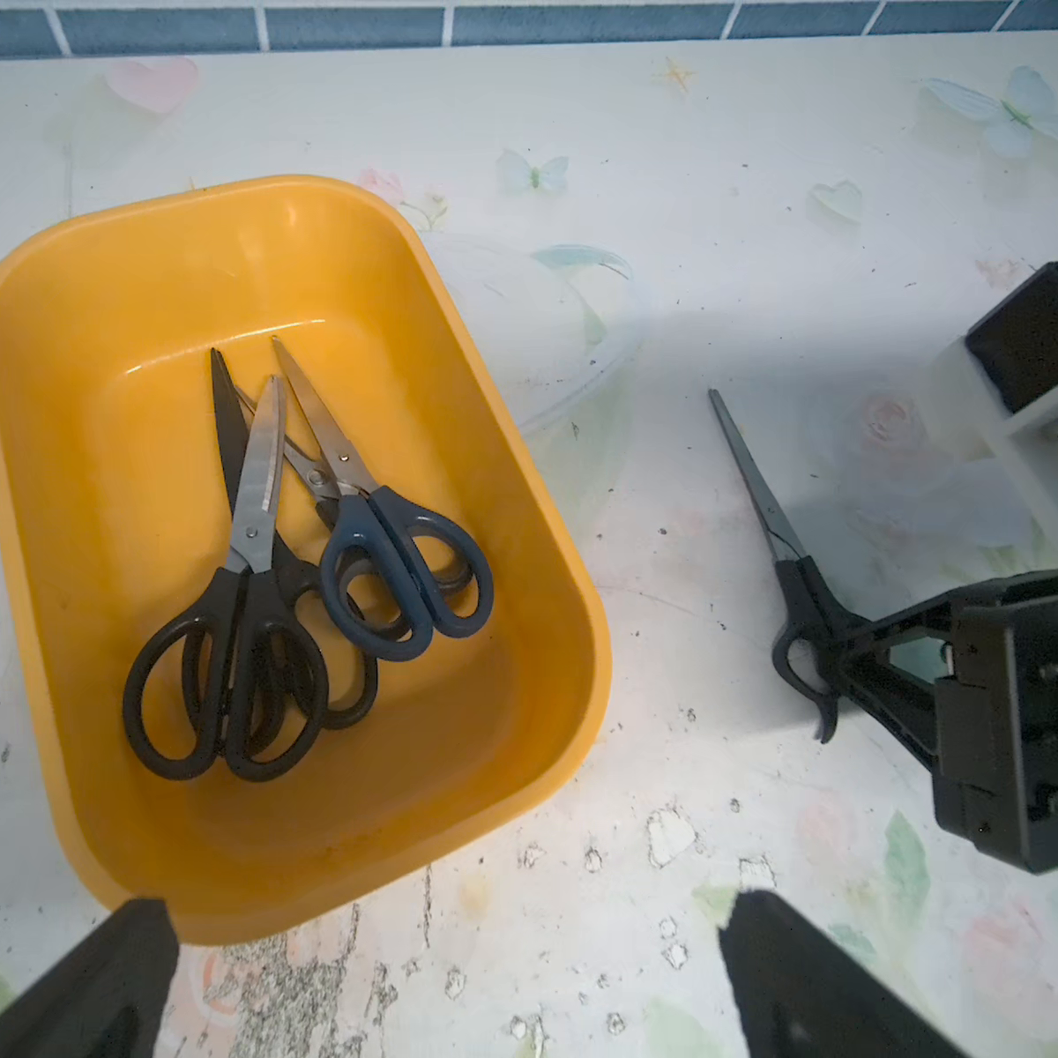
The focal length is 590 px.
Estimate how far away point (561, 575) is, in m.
0.20
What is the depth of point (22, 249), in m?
0.21
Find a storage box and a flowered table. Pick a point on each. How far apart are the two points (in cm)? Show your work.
Storage box: pixel (134, 302), depth ≈ 25.1 cm
Flowered table: pixel (674, 229), depth ≈ 34.4 cm
Difference in the image plane ≈ 27.4 cm
Depth difference = 34.4 − 25.1 = 9.3 cm
Straight-line distance = √(difference in the image plane² + depth difference²) = √(27.4² + 9.3²) = 28.9 cm
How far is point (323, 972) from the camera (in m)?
0.20
